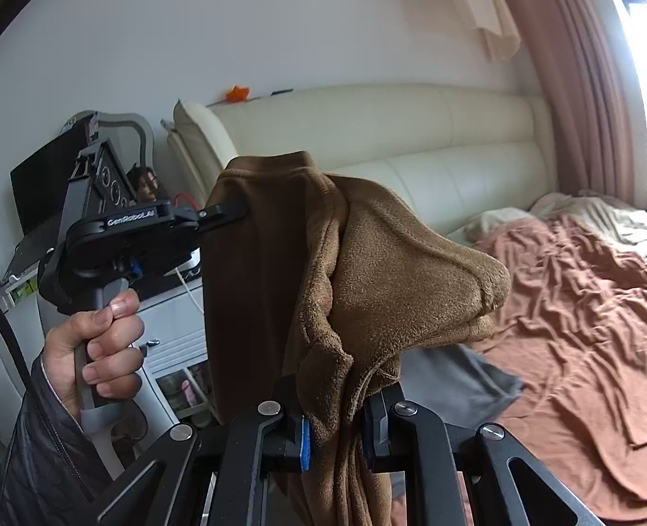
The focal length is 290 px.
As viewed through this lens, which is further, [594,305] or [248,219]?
[594,305]

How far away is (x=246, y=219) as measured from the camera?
161 millimetres

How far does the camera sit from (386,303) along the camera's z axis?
0.308 ft

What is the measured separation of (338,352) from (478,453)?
0.05 meters

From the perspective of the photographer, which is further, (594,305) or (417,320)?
(594,305)

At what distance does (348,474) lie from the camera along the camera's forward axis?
0.264 ft

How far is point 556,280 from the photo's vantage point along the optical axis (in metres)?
0.47

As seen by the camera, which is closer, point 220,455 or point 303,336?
point 220,455

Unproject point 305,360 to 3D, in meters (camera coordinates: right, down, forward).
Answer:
(-0.006, 0.029, 0.086)

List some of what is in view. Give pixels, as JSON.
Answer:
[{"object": "bed", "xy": [599, 338]}]

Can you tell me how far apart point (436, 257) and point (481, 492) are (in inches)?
3.04

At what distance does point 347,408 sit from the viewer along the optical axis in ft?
0.26

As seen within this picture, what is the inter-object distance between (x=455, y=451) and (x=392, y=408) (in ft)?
0.07

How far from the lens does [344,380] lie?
3.21 inches

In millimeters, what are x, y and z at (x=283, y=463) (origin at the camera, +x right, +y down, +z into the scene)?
(-11, 52, 64)

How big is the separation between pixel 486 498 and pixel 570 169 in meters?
1.64

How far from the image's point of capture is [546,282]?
0.47 m

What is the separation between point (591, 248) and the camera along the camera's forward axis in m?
0.49
